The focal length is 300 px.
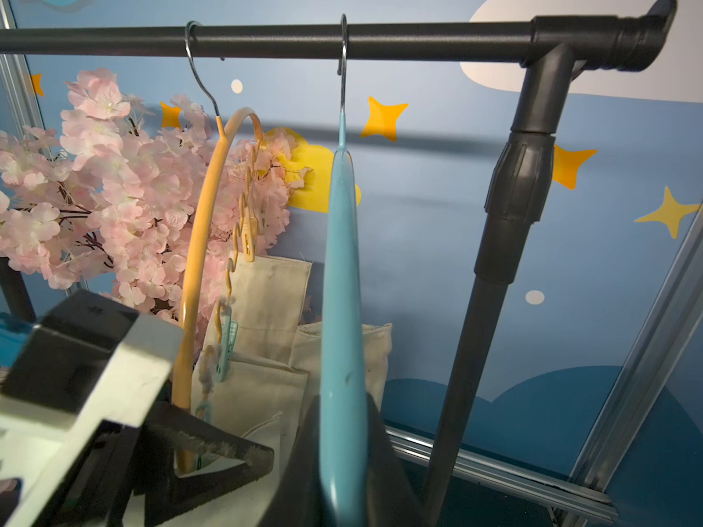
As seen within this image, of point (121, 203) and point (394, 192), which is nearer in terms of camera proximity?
point (121, 203)

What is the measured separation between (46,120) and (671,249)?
3.764 ft

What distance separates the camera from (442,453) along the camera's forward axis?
0.290 metres

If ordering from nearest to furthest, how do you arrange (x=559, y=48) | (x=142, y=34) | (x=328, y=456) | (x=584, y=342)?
(x=328, y=456) → (x=559, y=48) → (x=142, y=34) → (x=584, y=342)

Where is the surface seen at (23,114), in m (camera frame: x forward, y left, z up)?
(0.567, 0.692, 0.291)

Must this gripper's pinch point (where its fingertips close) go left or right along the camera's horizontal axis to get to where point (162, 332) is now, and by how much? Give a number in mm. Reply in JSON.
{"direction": "left", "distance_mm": 83}

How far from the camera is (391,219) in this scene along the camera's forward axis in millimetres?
496

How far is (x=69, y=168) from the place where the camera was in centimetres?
36.9

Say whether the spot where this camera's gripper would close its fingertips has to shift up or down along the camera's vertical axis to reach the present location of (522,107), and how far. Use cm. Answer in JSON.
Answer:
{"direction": "up", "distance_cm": 12.9}

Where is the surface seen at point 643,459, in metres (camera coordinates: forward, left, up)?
(0.472, -0.424, -0.266)

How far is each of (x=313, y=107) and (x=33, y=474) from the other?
1.528 feet

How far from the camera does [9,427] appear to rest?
110mm

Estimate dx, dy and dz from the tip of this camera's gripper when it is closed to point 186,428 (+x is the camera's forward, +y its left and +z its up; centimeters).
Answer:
(7.1, 9.0, -4.2)

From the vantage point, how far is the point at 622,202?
1.388 feet

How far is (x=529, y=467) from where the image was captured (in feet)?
2.029

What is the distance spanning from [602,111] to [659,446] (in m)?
0.436

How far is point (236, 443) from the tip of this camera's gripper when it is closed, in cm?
12.4

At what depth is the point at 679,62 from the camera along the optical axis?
35.9cm

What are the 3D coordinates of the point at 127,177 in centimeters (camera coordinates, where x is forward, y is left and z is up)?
(25.9, 20.9, 7.5)

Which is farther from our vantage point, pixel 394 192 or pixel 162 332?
pixel 394 192

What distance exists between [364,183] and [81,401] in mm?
427

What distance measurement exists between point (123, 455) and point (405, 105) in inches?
17.92

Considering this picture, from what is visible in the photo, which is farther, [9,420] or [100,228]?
[100,228]

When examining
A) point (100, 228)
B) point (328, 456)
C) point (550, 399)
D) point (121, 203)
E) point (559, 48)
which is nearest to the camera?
point (328, 456)

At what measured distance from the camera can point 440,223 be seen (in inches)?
19.02

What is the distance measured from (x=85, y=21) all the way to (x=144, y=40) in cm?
49.1

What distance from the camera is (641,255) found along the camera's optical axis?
0.441m
